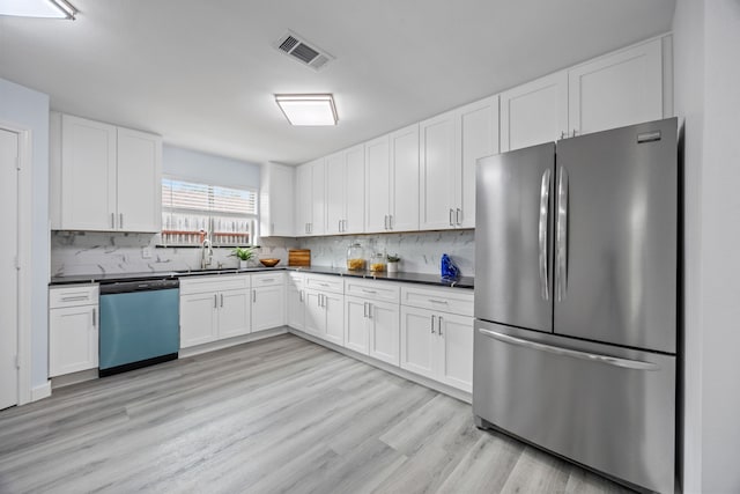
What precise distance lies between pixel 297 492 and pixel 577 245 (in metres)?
1.98

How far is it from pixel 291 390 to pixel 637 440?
232cm

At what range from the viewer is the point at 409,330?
277 centimetres

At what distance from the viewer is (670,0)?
1.53 meters

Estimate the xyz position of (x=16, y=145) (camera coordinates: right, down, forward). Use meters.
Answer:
(-2.80, -0.81, 2.35)

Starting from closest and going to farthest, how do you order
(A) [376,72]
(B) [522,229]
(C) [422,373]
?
(B) [522,229]
(A) [376,72]
(C) [422,373]

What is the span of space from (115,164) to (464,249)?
3.85m

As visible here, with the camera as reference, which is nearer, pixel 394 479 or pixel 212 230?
pixel 394 479

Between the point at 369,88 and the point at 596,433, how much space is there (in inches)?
108

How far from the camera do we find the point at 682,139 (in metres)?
1.42

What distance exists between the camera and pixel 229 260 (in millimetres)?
4359

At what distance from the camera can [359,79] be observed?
2.31m

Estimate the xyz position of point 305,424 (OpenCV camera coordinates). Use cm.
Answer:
(-46, 125, 210)

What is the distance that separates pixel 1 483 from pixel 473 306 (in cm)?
295

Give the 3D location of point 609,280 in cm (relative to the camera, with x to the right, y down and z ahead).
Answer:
(125, 17, 154)

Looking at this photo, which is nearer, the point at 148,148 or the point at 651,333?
the point at 651,333

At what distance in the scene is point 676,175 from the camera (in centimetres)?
138

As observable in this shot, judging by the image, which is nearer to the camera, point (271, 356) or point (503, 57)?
point (503, 57)

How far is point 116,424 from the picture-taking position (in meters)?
2.10

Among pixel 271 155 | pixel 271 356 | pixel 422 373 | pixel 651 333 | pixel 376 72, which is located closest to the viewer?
pixel 651 333

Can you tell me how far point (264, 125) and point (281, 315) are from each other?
2.53 meters

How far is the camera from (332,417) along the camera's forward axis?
2.19 meters

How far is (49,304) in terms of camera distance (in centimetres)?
255
